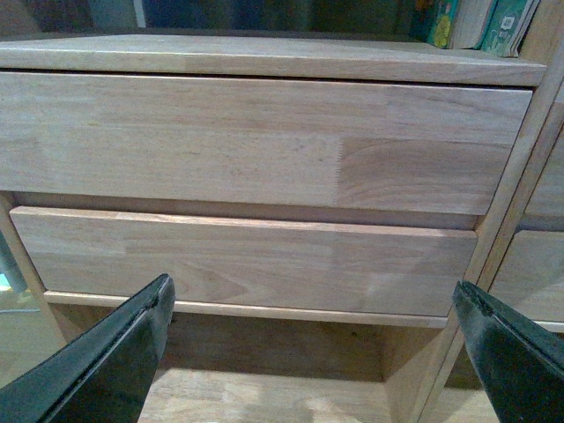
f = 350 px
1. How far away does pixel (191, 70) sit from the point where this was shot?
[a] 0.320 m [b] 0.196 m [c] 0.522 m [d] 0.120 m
a
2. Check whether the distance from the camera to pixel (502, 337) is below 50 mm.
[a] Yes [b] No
b
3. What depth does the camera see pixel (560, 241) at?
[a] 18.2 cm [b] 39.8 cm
b
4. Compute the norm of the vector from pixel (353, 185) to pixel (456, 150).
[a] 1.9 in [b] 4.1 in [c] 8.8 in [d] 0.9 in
b
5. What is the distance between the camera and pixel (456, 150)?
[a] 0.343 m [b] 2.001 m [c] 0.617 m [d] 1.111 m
a
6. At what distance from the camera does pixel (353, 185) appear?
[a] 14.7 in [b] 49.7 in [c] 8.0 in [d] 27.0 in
a
